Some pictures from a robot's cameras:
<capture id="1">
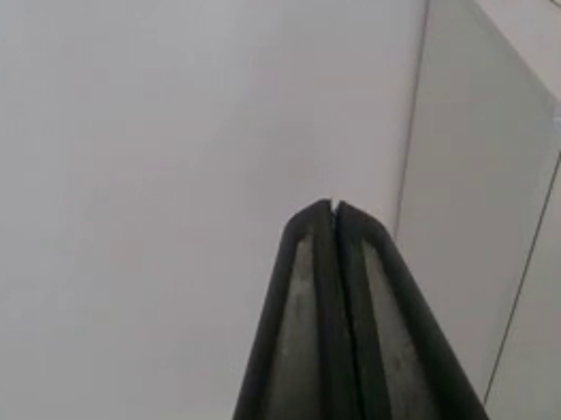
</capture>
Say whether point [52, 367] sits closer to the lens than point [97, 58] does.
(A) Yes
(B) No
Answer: B
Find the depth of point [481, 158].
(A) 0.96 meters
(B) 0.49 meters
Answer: B
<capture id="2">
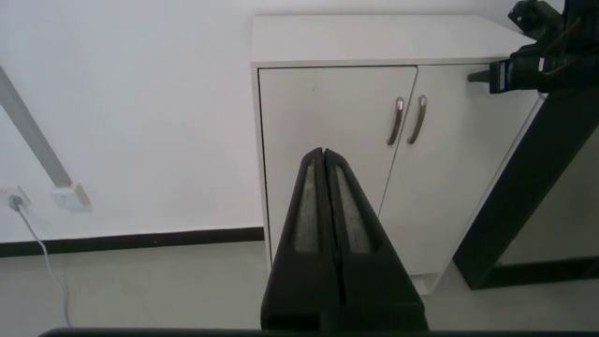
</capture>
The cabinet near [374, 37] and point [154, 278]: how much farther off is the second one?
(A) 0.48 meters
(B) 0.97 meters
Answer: A
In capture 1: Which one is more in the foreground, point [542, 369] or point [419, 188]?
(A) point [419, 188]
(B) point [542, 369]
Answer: B
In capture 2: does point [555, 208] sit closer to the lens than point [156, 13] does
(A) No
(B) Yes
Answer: A
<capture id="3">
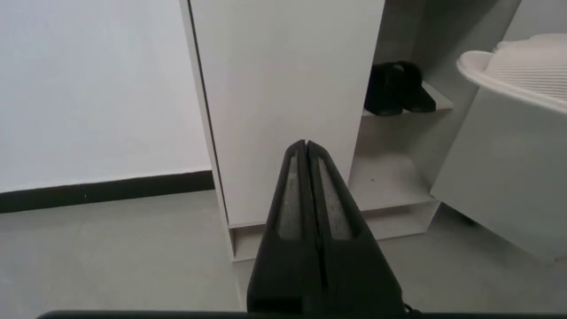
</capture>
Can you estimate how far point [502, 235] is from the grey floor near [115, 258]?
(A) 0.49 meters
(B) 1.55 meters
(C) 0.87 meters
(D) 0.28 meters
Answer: C
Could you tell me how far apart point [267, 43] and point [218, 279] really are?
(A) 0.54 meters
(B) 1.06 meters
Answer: A
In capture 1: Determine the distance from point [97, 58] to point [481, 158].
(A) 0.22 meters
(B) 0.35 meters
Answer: B
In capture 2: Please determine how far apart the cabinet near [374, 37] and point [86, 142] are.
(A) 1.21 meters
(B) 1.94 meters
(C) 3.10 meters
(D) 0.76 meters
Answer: D
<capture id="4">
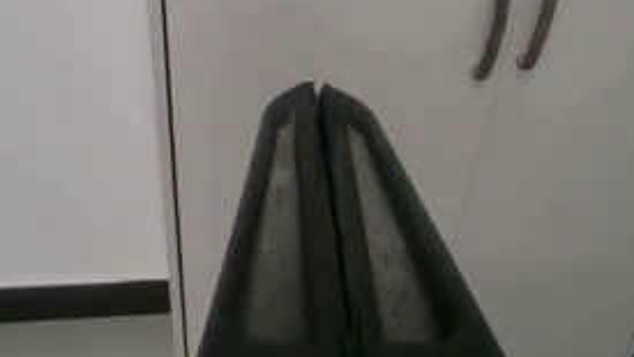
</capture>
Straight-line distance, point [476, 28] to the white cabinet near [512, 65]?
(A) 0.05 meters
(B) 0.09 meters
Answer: A
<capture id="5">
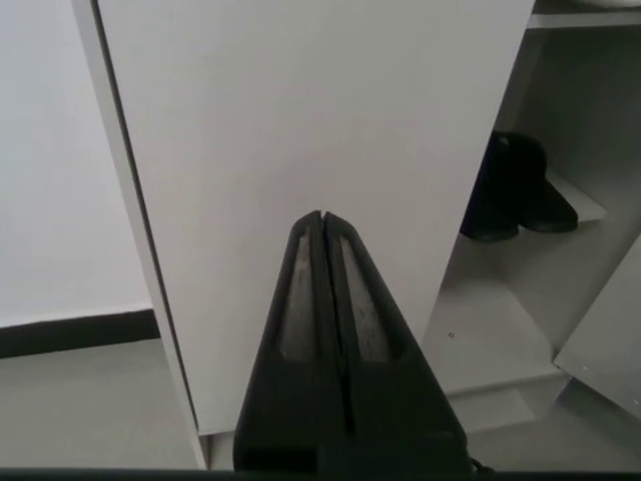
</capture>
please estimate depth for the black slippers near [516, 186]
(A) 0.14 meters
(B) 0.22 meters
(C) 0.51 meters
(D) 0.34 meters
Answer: C
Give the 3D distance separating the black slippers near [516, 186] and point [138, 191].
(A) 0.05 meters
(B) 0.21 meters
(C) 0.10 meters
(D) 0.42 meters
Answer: D
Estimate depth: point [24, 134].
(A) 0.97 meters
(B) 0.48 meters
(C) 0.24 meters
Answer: B
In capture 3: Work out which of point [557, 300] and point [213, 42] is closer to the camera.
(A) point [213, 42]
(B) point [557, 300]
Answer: A
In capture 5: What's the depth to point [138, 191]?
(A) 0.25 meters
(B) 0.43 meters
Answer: A
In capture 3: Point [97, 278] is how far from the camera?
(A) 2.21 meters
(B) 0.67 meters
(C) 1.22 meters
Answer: B
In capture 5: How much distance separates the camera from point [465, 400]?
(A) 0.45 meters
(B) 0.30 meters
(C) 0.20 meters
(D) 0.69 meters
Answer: D
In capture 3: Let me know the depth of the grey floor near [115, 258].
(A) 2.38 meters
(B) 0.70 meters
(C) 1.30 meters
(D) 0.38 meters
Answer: B
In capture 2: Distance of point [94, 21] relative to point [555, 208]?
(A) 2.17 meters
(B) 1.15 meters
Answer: B
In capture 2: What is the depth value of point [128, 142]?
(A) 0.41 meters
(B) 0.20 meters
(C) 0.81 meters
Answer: C
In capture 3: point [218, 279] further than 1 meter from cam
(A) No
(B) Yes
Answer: A
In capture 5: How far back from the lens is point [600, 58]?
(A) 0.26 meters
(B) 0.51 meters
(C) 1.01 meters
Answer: B
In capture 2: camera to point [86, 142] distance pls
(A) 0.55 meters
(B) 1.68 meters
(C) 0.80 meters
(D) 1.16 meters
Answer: C
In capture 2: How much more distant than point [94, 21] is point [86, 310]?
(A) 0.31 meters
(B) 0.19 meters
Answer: A
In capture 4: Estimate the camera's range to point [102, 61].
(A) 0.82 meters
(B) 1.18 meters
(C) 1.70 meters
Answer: A
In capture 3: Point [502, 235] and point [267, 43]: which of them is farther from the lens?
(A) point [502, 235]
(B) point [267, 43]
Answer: A
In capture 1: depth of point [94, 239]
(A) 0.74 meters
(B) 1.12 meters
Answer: A
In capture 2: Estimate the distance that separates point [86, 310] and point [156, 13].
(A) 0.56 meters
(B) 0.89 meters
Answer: B
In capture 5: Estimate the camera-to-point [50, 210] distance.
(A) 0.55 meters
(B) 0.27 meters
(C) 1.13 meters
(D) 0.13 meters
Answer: A
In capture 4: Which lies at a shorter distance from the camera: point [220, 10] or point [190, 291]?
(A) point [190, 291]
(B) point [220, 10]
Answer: B
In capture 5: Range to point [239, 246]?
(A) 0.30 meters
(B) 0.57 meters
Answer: A
